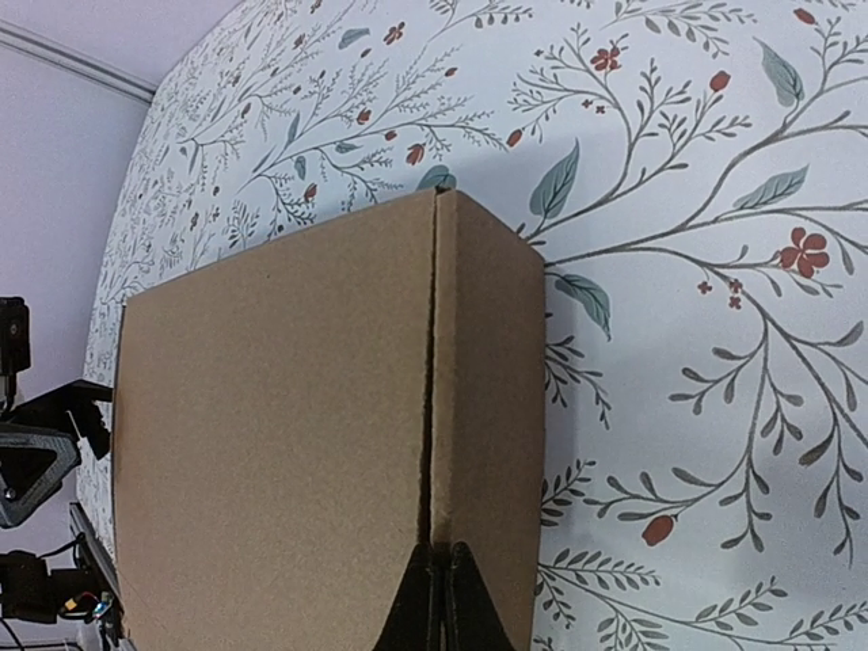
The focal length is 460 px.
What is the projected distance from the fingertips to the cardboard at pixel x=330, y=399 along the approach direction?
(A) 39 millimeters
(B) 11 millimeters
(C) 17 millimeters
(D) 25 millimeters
A
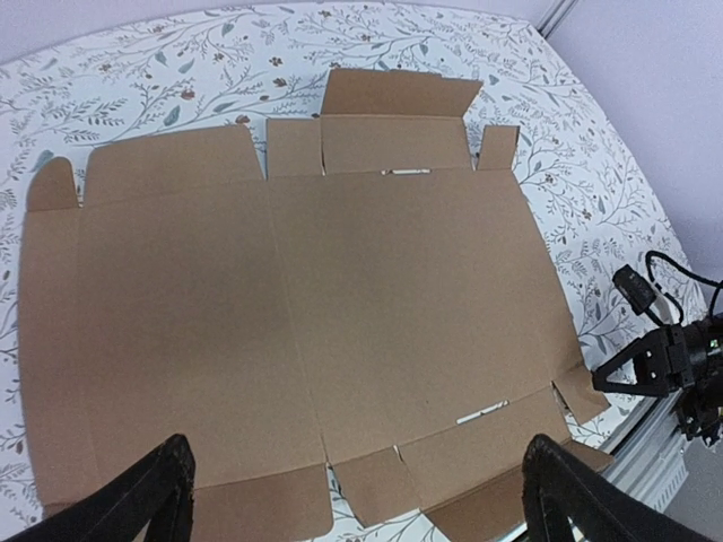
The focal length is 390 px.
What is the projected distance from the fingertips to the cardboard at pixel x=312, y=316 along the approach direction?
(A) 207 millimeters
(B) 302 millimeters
A
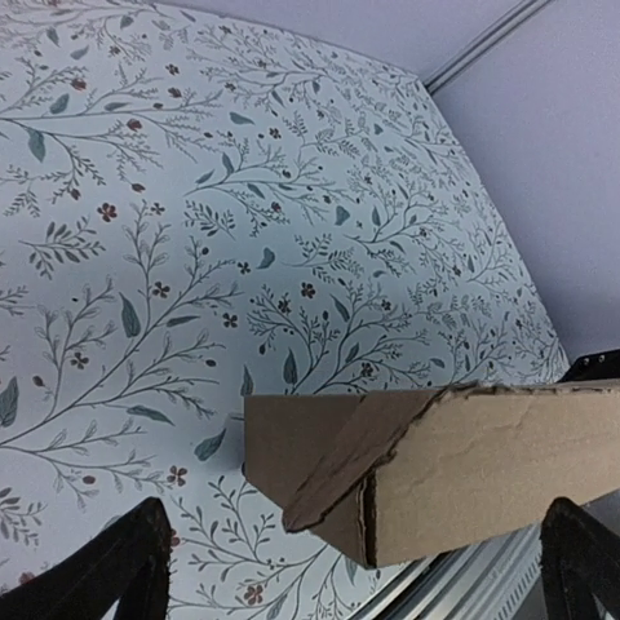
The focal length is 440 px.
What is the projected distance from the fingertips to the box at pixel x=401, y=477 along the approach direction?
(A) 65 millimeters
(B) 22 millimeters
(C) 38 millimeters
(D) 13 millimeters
C
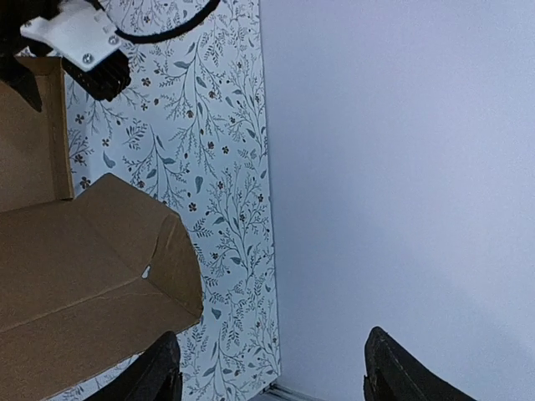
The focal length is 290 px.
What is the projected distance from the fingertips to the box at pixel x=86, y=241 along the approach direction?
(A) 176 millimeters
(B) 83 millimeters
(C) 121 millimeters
C
